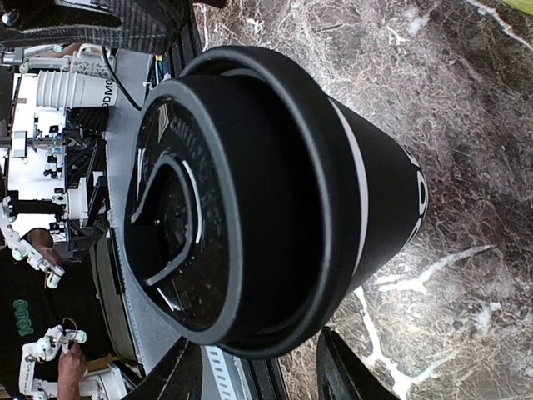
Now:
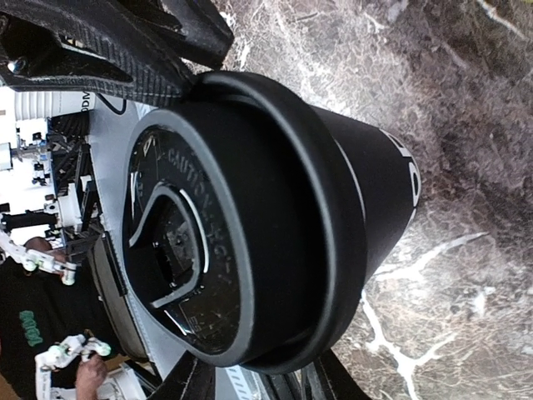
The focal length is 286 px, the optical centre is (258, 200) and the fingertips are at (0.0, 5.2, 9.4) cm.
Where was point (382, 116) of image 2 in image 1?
[398, 124]
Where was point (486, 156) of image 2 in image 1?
[497, 167]
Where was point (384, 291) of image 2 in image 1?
[386, 302]
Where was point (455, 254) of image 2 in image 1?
[461, 266]
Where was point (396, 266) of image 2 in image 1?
[400, 276]
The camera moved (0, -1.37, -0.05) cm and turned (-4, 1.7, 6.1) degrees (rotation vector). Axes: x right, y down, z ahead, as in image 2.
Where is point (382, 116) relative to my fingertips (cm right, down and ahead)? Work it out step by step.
Match in image 1: (398, 124)
Lens distortion: large, but it mostly cancels out here
Without the rotation = (398, 124) rotated by (4, -1.7, -6.1) degrees = (381, 89)
Disparity in y = 89 − 116 = -27 px
Pixels from centre = 89 − 200 = -111 px
Depth = (focal length × move down − pixels from centre × move ahead) / disparity = (286 × (-1.37) − (-111) × (-0.05)) / (-27) = (-391.82 − 5.55) / (-27) = -397.37 / (-27) = 14.7 cm
Right of the camera ≈ 7.0 cm
Down from the camera ≈ -4.8 cm
Offset = (right, down, depth) − fingertips = (7.0, -4.8, 14.7) − (0.0, 5.2, 9.4) = (7.0, -10.0, 5.3) cm
Is that point where the fingertips would close? no
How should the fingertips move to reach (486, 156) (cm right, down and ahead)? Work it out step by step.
Match in image 1: (497, 167)
Lens distortion: too large to triangulate
Depth ≈ 10.4 cm
Right of the camera ≈ 10.8 cm
Down from the camera ≈ -2.1 cm
Offset = (right, down, depth) − fingertips = (10.8, -2.1, 10.4) − (0.0, 5.2, 9.4) = (10.8, -7.3, 1.0) cm
Is that point where the fingertips would close? no
